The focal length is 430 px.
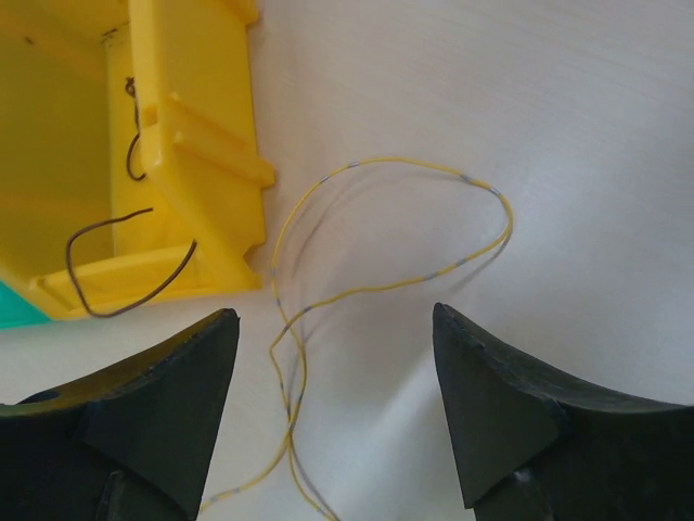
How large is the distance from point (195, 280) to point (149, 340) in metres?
0.078

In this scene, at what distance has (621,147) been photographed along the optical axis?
15.5cm

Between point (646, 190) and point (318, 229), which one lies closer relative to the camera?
point (646, 190)

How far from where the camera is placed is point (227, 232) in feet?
0.534

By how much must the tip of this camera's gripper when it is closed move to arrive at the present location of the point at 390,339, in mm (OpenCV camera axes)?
(23, 12, 31)

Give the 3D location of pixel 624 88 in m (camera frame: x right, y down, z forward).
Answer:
(0.101, -0.065, 0.156)

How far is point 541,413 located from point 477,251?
0.357 ft

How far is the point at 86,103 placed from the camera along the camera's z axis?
238 mm

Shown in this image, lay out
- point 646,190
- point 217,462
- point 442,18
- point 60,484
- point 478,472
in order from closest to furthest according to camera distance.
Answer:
1. point 60,484
2. point 478,472
3. point 646,190
4. point 442,18
5. point 217,462

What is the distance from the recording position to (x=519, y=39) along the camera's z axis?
171mm

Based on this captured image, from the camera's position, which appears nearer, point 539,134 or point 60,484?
point 60,484

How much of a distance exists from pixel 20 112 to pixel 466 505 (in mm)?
251

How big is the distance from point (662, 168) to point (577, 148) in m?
0.028

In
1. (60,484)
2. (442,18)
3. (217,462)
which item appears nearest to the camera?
(60,484)

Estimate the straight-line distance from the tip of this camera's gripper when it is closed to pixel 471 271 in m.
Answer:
0.060

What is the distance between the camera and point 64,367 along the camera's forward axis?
25.0 centimetres

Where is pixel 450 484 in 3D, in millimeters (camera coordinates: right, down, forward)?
(40, 86, 166)

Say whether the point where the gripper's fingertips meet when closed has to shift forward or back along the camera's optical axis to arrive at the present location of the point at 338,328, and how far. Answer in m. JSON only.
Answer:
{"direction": "forward", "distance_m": 0.040}

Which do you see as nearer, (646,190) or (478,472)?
(478,472)

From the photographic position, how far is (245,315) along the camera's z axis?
208 millimetres

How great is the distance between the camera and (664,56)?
0.152 m

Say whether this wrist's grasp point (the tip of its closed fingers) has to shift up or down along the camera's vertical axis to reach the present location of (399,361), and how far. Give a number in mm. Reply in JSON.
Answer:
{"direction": "down", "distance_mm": 21}

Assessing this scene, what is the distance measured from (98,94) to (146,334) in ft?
0.468

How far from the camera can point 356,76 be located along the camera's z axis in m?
0.197

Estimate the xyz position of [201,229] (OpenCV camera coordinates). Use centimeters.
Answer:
(-5.3, -1.2, 15.3)

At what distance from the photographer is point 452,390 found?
0.126 metres

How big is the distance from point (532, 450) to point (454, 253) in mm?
110
